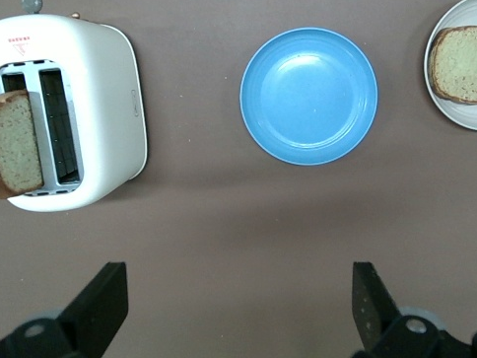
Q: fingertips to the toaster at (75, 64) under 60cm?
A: Yes
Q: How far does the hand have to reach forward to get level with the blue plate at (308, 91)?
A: Roughly 41.2cm ahead of the tips.
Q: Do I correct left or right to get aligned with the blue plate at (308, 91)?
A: Right, I think.
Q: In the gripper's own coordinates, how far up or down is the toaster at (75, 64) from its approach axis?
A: The gripper should go 10.6cm up.
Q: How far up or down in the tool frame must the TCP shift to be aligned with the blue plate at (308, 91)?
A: Move 7.7cm up.
